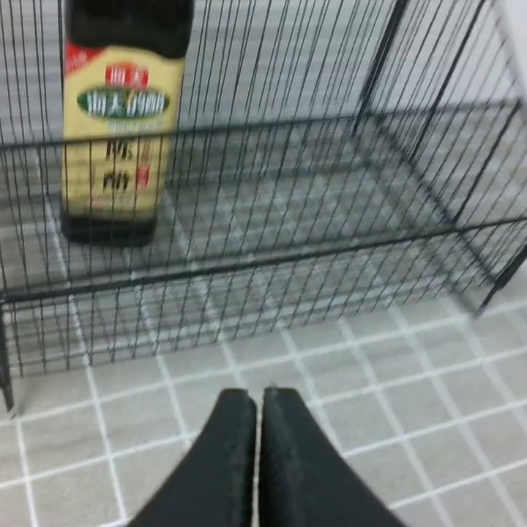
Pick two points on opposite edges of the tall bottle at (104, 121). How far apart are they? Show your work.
Real size ≈ 6.2 cm
Endpoints: (64, 121), (176, 123)
Apparent size = √((176 − 64)² + (123 − 121)²) = 112 px
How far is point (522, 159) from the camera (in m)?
0.725
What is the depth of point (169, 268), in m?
0.505
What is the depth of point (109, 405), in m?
0.425
